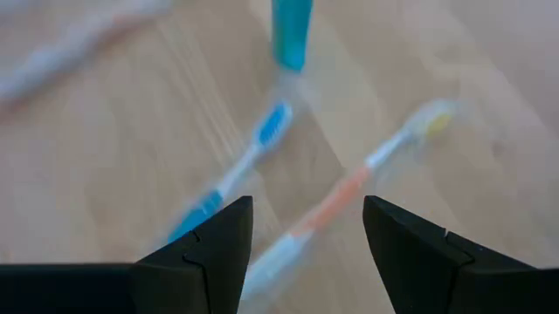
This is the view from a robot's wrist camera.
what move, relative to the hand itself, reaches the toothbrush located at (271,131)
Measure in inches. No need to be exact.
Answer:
left 1 inch / up 0 inches / forward 3 inches
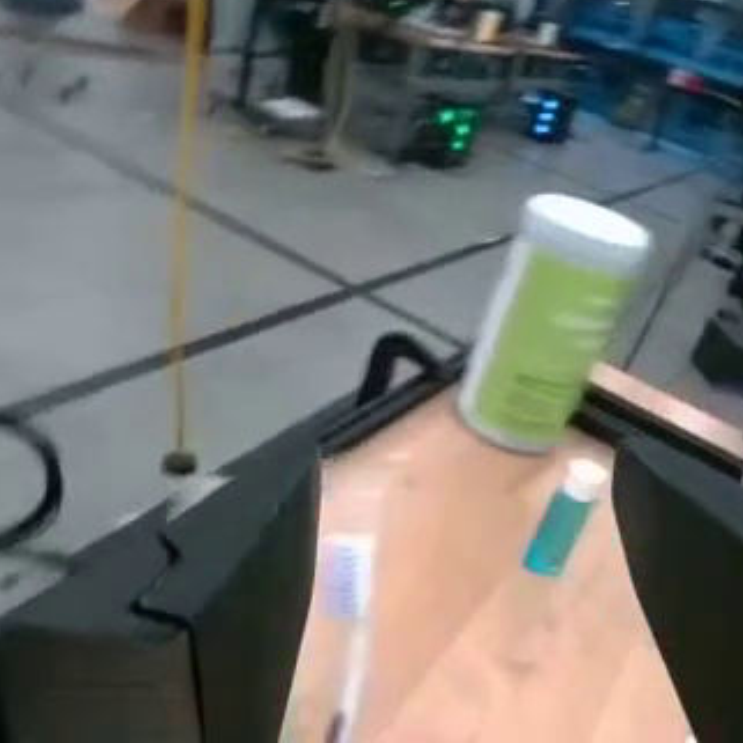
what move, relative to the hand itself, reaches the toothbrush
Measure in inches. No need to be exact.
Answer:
left 1 inch / down 4 inches / forward 4 inches
